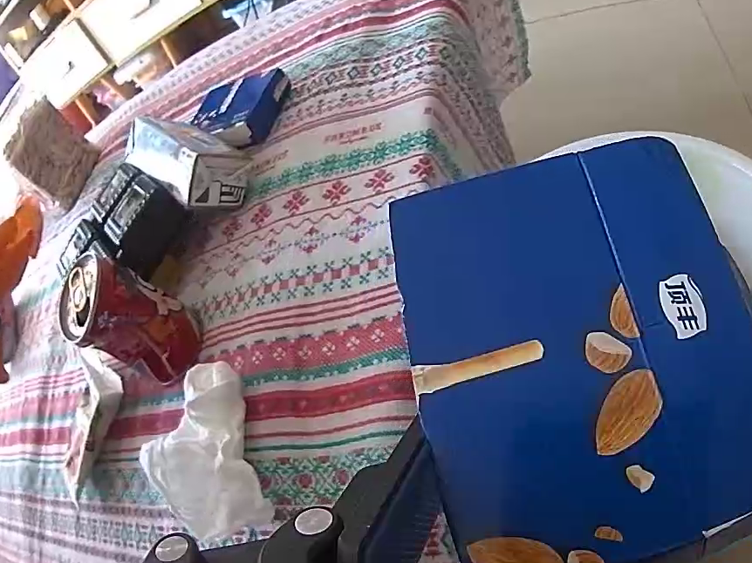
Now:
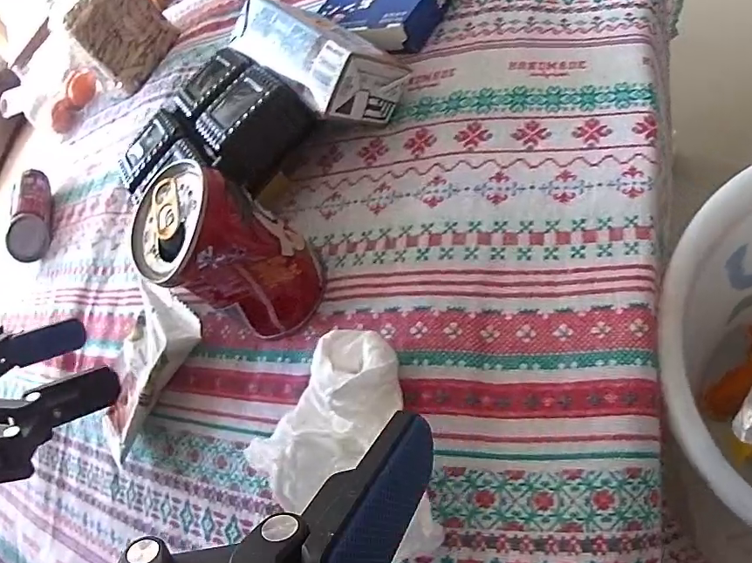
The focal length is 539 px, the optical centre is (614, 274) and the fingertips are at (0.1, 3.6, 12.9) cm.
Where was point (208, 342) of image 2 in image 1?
[130, 396]
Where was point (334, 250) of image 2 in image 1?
[207, 310]
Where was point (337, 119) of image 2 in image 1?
[199, 208]
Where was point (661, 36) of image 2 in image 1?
[459, 84]
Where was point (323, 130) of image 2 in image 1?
[193, 218]
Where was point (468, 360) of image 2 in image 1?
[289, 375]
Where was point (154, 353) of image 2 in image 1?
[93, 410]
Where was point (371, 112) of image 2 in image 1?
[225, 198]
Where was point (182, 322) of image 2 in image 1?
[110, 383]
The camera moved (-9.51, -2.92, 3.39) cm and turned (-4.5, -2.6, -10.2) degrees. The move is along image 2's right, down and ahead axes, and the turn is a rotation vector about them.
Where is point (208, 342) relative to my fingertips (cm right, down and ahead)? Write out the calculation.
Match in image 1: (130, 396)
Lens distortion: noticeable, but triangulation still works here
Without the rotation = (130, 396) rotated by (4.5, 2.6, 10.2) degrees = (167, 268)
Parallax in y = 268 - 342 = -74 px
Pixels from centre = 268 - 274 = -6 px
Depth = (focal length · move down - pixels from centre · move ahead) / parallax = (539 · (-2.92) - (-6) · 3.39) / (-74) = (-1573.88 - (-20.34)) / (-74) = -1553.54 / (-74) = 21.0 cm
Right of the camera ≈ -20.2 cm
Down from the camera ≈ 3.4 cm
From the fingertips = (right, down, depth) - fingertips = (-20.2, 3.4, 21.0) - (0.1, 3.6, 12.9) = (-20.3, -0.2, 8.1) cm
Between the fingers? no
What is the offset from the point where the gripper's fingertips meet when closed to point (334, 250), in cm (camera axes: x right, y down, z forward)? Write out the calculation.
Match in image 1: (207, 310)
Lens distortion: too large to triangulate
Depth ≈ 22.5 cm
Right of the camera ≈ -12.9 cm
Down from the camera ≈ -1.1 cm
From the fingertips = (right, down, depth) - fingertips = (-12.9, -1.1, 22.5) - (0.1, 3.6, 12.9) = (-13.0, -4.7, 9.6) cm
Between the fingers? no
